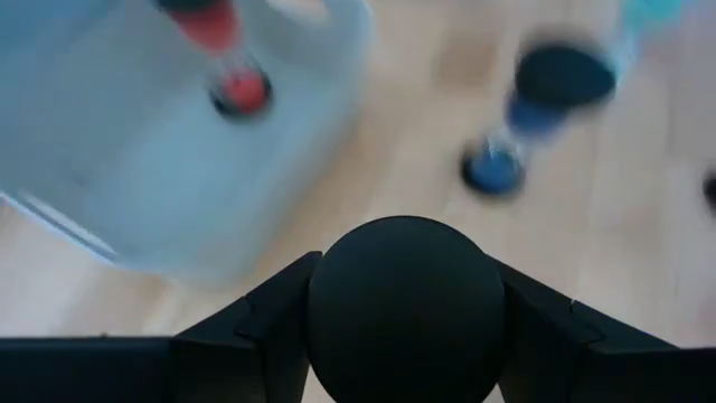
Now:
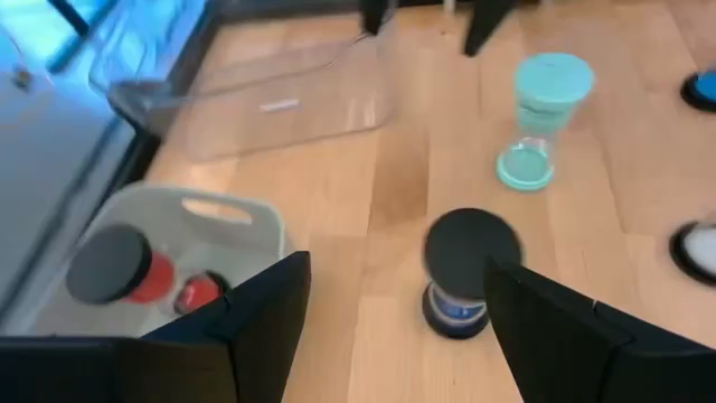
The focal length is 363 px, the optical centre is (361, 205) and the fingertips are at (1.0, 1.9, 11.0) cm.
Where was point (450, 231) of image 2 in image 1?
[550, 59]
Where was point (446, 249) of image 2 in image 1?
[548, 68]
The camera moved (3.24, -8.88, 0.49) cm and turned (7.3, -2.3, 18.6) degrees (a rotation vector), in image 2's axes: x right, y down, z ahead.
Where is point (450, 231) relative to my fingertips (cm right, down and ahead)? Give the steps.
Same point in image 1: (550, 59)
Lens distortion: small
Without the rotation = (550, 59) rotated by (-7.3, 2.3, -18.6) degrees = (511, 55)
Disparity in y = 55 − 231 = -176 px
Pixels from centre = 55 − 205 = -150 px
Depth = (focal length × move down − pixels from centre × move ahead) / disparity = (363 × (-8.88) − (-150) × 0.49) / (-176) = (-3223.44 − (-73.5)) / (-176) = -3149.94 / (-176) = 17.9 cm
Right of the camera = (x − centre x) × depth / focal length = (450 − 361) × 17.9 / 363 = 4.4 cm
Down from the camera = (y − centre y) × depth / focal length = (231 − 205) × 17.9 / 363 = 1.3 cm
Offset = (right, down, depth) − fingertips = (4.4, 1.3, 17.9) − (1.0, 1.9, 11.0) = (3.4, -0.6, 6.9) cm
Would closing now pinch that exact spot? no
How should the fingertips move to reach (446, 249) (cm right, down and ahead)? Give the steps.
Same point in image 1: (548, 68)
Lens distortion: small
Without the rotation = (548, 68) rotated by (-7.3, 2.3, -18.6) degrees = (512, 64)
Disparity in y = 64 − 249 = -185 px
Pixels from centre = 64 − 205 = -141 px
Depth = (focal length × move down − pixels from centre × move ahead) / disparity = (363 × (-8.88) − (-141) × 0.49) / (-185) = (-3223.44 − (-69.09)) / (-185) = -3154.35 / (-185) = 17.1 cm
Right of the camera = (x − centre x) × depth / focal length = (446 − 361) × 17.1 / 363 = 4.0 cm
Down from the camera = (y − centre y) × depth / focal length = (249 − 205) × 17.1 / 363 = 2.1 cm
Offset = (right, down, depth) − fingertips = (4.0, 2.1, 17.1) − (1.0, 1.9, 11.0) = (3.0, 0.2, 6.1) cm
Would closing now pinch that exact spot? no
